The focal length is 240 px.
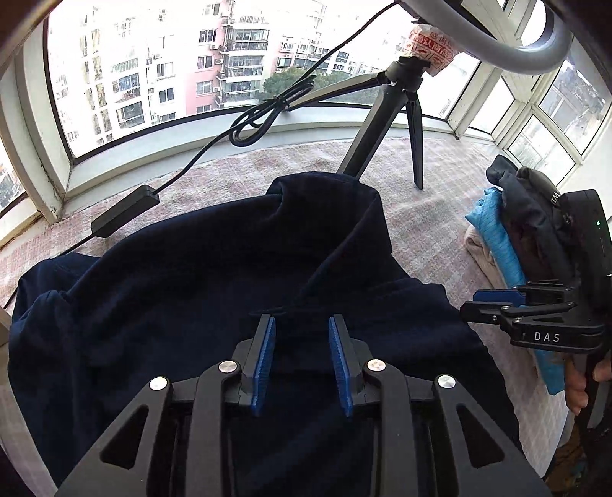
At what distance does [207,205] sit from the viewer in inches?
8.25

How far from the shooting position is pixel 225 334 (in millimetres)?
148

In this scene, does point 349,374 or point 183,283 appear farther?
point 183,283

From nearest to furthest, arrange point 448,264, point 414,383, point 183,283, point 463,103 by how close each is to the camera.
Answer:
1. point 414,383
2. point 183,283
3. point 448,264
4. point 463,103

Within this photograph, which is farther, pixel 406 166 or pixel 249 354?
pixel 406 166

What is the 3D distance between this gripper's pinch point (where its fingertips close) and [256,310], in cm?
4.2

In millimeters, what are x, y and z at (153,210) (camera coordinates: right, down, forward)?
(-144, -47, 191)

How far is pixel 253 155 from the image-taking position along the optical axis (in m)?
0.261

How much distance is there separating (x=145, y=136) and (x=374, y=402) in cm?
35.1

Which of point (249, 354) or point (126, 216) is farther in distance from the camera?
point (126, 216)

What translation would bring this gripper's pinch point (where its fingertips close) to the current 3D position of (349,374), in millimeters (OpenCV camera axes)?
(16, 5, -58)

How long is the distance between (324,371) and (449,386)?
9.7cm

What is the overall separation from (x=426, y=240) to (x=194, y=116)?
35.7cm

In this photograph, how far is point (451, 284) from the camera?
23.3 centimetres

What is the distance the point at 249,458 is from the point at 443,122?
0.827 m

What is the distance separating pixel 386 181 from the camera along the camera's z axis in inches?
11.63

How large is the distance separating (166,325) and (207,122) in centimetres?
26.1

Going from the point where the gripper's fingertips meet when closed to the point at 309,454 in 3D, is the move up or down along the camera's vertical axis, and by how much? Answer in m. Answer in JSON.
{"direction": "down", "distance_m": 0.089}

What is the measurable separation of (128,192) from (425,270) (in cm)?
33.1

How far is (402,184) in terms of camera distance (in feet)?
0.992

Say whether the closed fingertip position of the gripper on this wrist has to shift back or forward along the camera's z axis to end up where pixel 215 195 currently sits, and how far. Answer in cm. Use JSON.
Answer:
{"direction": "forward", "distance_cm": 8.7}

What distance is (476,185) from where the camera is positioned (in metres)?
0.395

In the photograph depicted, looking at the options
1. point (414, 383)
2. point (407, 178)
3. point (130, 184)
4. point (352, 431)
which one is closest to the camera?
point (414, 383)

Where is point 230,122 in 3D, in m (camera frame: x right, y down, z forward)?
(-0.097, -0.182, 0.266)

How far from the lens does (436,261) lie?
24.4cm

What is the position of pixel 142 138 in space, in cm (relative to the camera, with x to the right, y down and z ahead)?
(-20.9, -15.6, 22.4)

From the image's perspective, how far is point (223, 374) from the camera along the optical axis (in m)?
0.071
